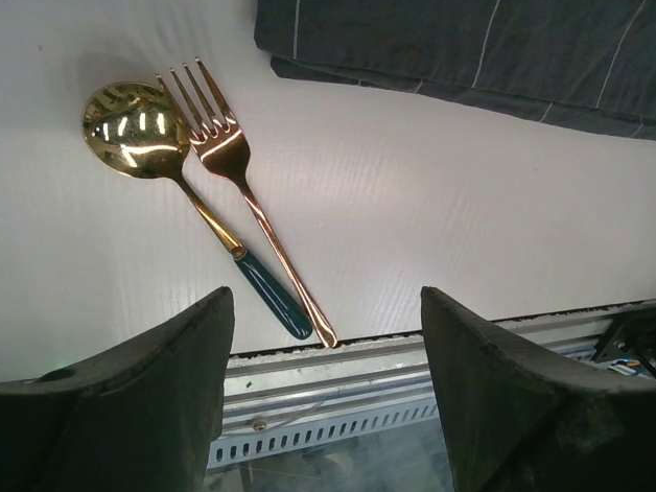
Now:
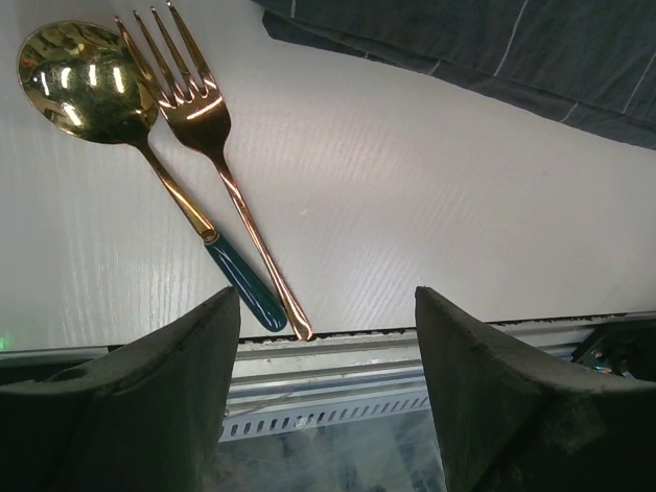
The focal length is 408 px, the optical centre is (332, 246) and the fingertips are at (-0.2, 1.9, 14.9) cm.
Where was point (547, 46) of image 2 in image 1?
[515, 58]
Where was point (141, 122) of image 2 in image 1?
[175, 158]
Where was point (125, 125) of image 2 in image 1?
[163, 162]
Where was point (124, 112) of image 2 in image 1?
[163, 150]
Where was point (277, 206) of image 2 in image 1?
[295, 221]
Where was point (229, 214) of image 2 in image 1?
[254, 232]
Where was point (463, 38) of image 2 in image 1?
[440, 59]
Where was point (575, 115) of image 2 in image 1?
[551, 114]
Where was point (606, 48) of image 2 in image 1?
[569, 54]
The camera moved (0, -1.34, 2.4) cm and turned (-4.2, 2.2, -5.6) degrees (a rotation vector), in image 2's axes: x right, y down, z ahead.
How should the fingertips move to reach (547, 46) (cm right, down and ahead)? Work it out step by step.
Same point in image 1: (515, 58)
Lens distortion: small
With the camera's turn undone = (515, 58) rotated by (4.2, -2.2, 5.6) degrees = (522, 43)
Shift in x = 522 - 547 = -25 px
Pixels from centre = 522 - 332 = 190 px
Depth = (focal length * move right - pixels from centre * move ahead) / shift = (408 * 0 - 190 * 2.4) / (-25) = (0 - 456) / (-25) = -456 / (-25) = 18.2 cm
Right of the camera ~ 9.8 cm
Down from the camera ~ -9.0 cm
From the fingertips = (right, down, depth) - fingertips = (9.8, -9.0, 18.2) - (-0.2, 1.9, 14.9) = (10.0, -10.9, 3.3) cm
Would the fingertips close on that exact spot? no
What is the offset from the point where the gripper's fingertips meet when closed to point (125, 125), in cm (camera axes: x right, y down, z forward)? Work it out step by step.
Same point in image 1: (163, 162)
Lens distortion: small
With the camera's turn undone = (163, 162) rotated by (4.2, -2.2, 5.6) degrees = (152, 111)
Shift in x = 152 - 125 = 27 px
Pixels from centre = 152 - 332 = -180 px
Depth = (focal length * move right - pixels from centre * move ahead) / shift = (408 * 0 - (-180) * 2.4) / 27 = (0 - (-432)) / 27 = 432 / 27 = 16.0 cm
Right of the camera = (x - centre x) * depth / focal length = (125 - 332) * 16.0 / 408 = -8.1 cm
Down from the camera = (y - centre y) * depth / focal length = (125 - 246) * 16.0 / 408 = -4.7 cm
From the fingertips = (right, down, depth) - fingertips = (-8.1, -4.7, 16.0) - (-0.2, 1.9, 14.9) = (-7.9, -6.6, 1.1) cm
Would the fingertips close on that exact spot? no
